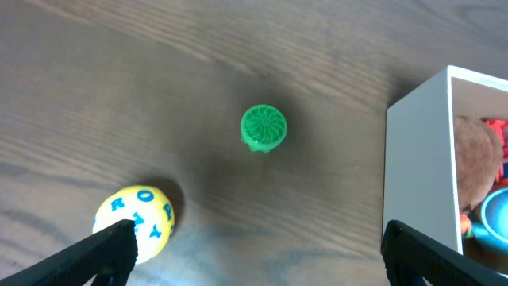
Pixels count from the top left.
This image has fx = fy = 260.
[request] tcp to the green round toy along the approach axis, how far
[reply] 194 mm
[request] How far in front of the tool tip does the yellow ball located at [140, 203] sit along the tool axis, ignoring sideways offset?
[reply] 97 mm
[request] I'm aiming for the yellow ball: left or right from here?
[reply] Left
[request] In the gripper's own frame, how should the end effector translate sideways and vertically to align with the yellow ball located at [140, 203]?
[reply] Left by 95 mm; down by 65 mm
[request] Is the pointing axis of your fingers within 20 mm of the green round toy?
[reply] No
